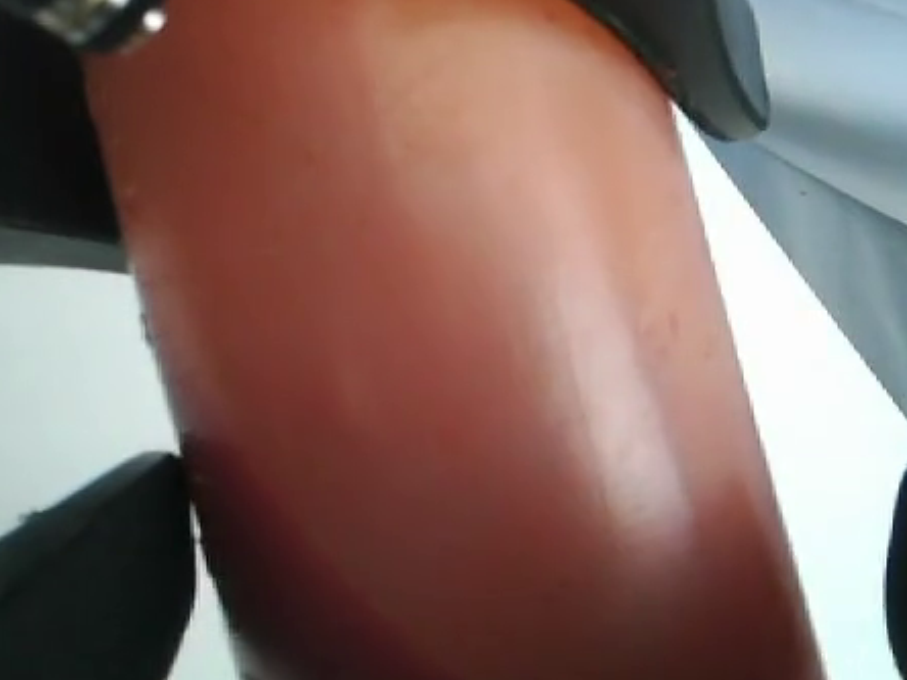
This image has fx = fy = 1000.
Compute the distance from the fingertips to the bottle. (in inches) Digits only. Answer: 1.4
